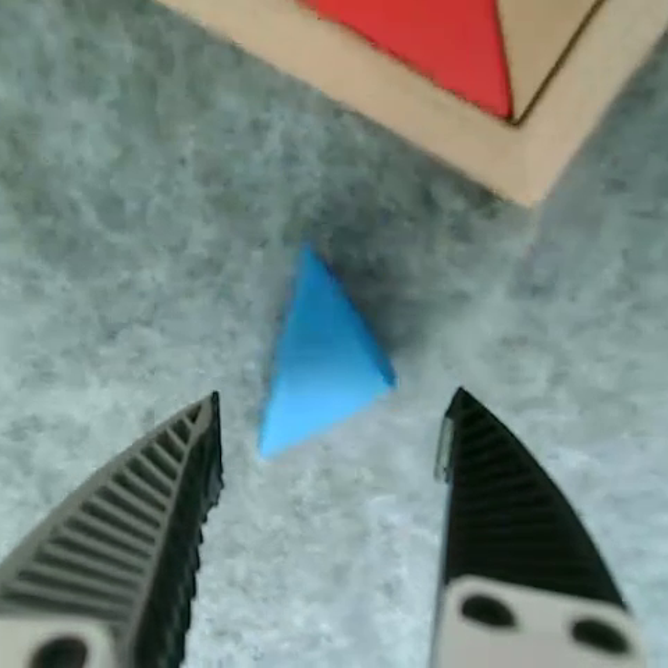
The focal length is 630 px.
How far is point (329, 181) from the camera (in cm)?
11.7
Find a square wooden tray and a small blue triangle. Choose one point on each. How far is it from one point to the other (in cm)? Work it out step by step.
Square wooden tray: pixel (518, 159), depth ~ 10.4 cm
Small blue triangle: pixel (333, 368), depth ~ 12.6 cm
Gap across the image ~ 4.6 cm
Depth gap = 12.6 - 10.4 = 2.2 cm
Total distance = sqrt(gap across the image**2 + depth gap**2) = sqrt(4.6**2 + 2.2**2) = 5.1 cm
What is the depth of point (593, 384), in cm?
13.0
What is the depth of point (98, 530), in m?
0.09
